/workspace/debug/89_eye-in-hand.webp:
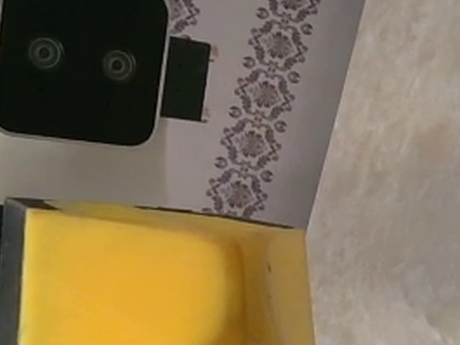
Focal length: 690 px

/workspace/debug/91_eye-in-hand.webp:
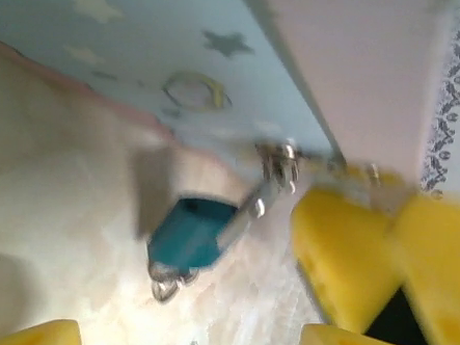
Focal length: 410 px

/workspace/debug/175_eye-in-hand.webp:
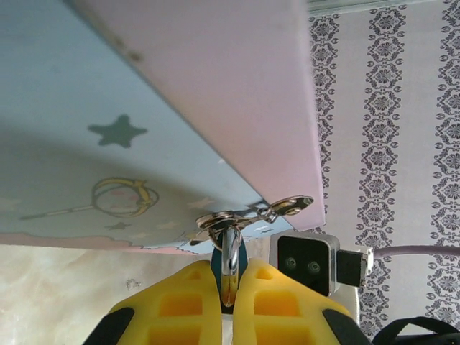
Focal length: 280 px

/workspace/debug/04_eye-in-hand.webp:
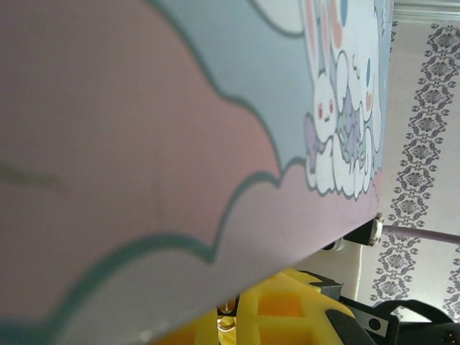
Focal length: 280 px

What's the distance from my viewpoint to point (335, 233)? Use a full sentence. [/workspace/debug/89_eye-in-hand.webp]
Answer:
Point (335, 233) sits 65.5 centimeters from the camera.
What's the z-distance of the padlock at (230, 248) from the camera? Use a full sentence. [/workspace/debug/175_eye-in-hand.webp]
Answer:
The distance from the camera to the padlock at (230, 248) is 7.8 centimeters.
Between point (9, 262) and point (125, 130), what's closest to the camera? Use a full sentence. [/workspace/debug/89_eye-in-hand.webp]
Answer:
Comparing how far point (9, 262) and point (125, 130) are from the camera, the nearer is point (9, 262).
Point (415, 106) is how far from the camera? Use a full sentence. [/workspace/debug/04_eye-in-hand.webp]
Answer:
The estimated depth of point (415, 106) from the camera is 60.4 centimeters.
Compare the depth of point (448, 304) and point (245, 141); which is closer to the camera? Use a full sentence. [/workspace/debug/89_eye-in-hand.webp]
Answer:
Of point (245, 141) and point (448, 304), the one nearer the lens is point (448, 304).
